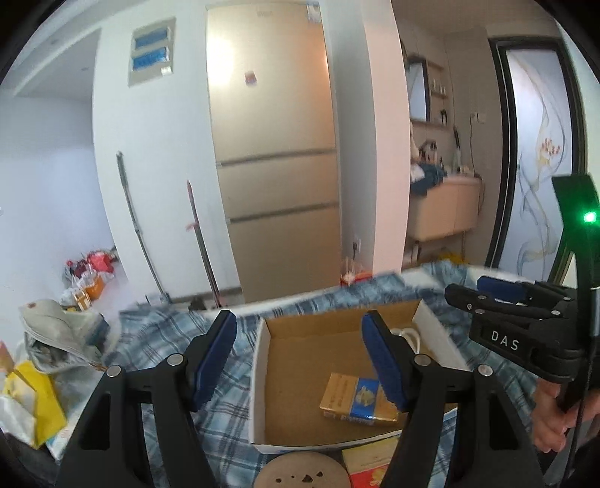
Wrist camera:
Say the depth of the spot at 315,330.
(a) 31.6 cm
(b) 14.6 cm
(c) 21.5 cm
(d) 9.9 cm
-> (a)
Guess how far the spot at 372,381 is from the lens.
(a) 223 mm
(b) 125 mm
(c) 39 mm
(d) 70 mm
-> (a)
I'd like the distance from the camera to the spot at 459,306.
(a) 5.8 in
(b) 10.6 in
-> (a)
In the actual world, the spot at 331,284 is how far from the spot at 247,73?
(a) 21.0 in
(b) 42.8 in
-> (b)
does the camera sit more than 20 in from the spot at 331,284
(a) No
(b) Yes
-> (b)
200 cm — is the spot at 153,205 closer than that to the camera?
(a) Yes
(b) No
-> (a)
